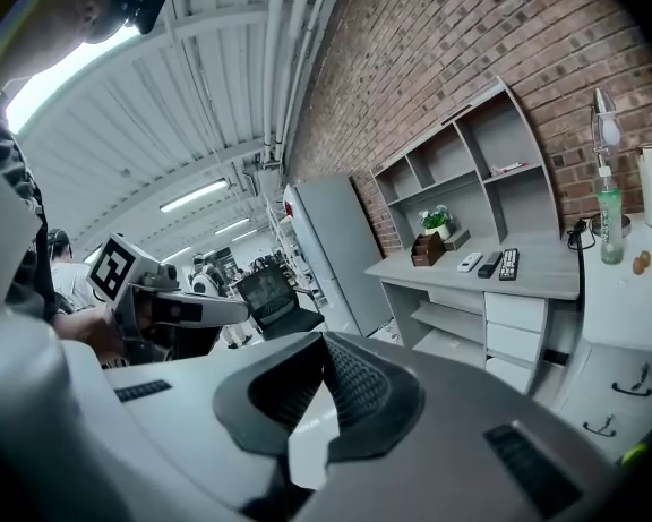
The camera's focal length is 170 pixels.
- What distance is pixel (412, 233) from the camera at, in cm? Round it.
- 116 cm
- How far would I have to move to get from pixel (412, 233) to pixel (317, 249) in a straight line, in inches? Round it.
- 29 in
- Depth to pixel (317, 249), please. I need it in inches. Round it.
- 54 in
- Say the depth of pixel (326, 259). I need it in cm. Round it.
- 139 cm
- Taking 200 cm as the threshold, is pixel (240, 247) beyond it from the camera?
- Yep
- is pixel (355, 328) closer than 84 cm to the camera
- Nope
